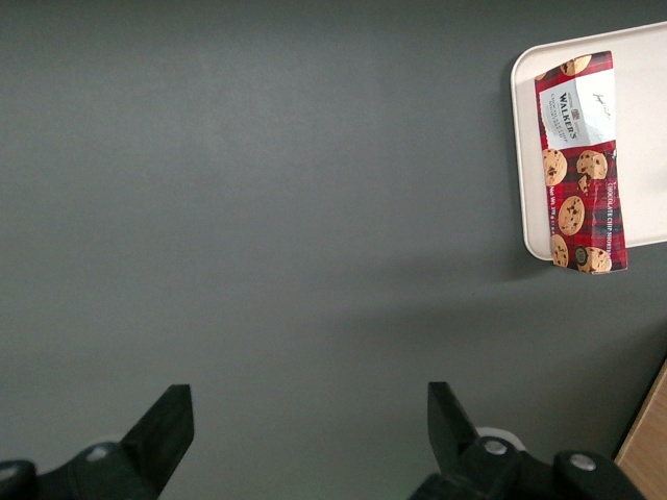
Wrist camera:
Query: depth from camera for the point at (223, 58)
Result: Around 0.490 metres.
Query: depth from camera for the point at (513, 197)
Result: Around 0.523 metres.
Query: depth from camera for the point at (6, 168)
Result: Around 0.515 metres.
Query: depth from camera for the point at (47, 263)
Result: Around 0.538 metres.
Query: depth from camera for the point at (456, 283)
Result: Around 0.544 metres.
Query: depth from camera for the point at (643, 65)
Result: Around 0.491 metres.
